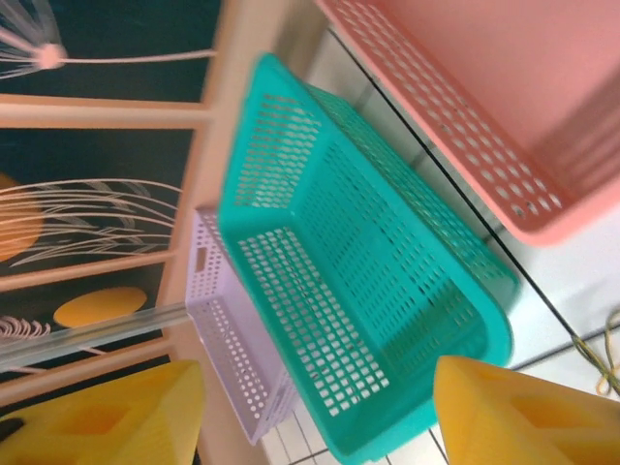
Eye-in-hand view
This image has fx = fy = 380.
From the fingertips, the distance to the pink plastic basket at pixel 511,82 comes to 11.3 inches.
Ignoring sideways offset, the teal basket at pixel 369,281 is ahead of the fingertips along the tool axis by 12.2 inches.
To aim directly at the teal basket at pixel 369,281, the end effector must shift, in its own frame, down.
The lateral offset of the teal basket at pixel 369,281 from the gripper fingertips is 2.6 inches to the right.
